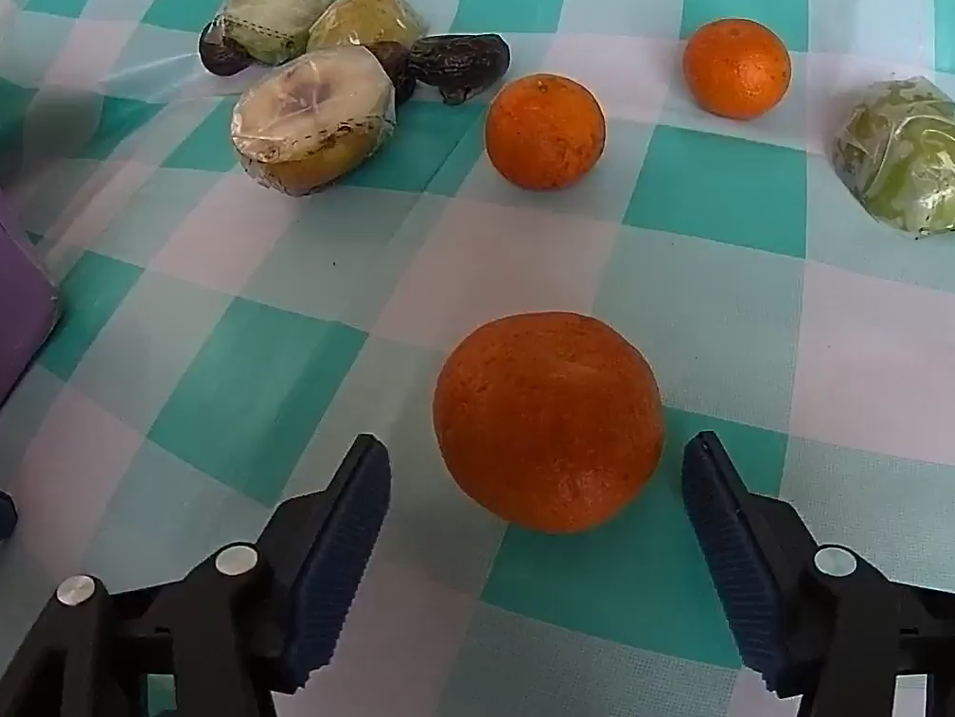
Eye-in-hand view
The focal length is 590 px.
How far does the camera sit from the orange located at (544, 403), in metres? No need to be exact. Approximately 0.10 m.
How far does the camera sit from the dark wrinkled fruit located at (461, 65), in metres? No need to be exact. Approximately 0.21 m.
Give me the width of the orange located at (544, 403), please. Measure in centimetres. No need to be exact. Probably around 4 cm.
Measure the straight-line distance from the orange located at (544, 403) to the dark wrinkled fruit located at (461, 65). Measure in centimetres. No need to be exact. Close to 16 cm.
